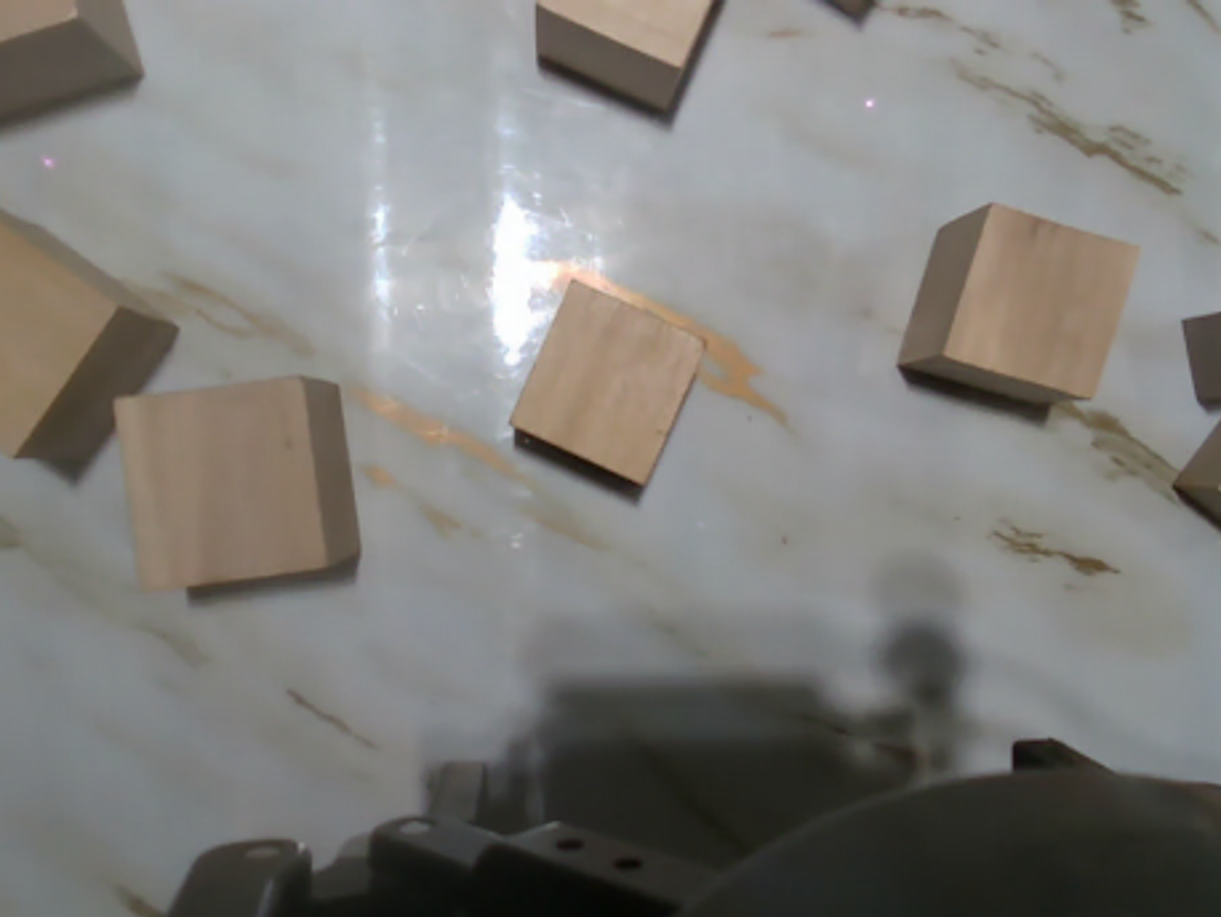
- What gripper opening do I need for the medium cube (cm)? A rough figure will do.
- 5 centimeters
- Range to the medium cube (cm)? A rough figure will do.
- 38 centimeters
